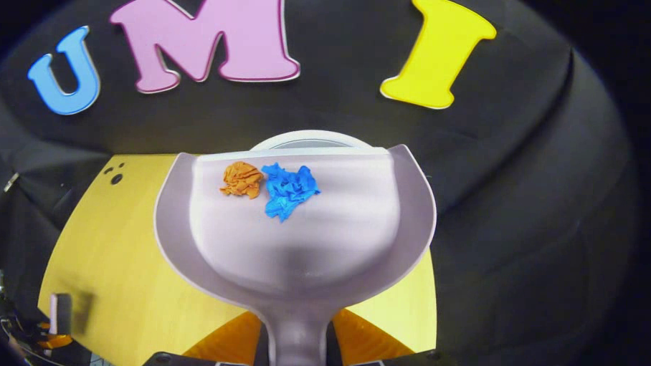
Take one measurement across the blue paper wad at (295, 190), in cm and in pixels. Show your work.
Actual size ≈ 3.8 cm
Edge pixels: (269, 193), (319, 189)
Size in pixels = √((319 - 269)² + (193 - 189)²) = 50 px
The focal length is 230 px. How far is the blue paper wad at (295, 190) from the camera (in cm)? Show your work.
Depth = focal length · actual size / size in pixels = 230 · 3.8 / 50 = 17.5 cm
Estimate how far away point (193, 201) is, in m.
0.18
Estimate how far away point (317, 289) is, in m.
0.14
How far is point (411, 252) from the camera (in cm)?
12.6
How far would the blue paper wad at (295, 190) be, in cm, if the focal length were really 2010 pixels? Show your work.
Depth = focal length · actual size / size in pixels = 2010 · 3.8 / 50 = 152.8 cm
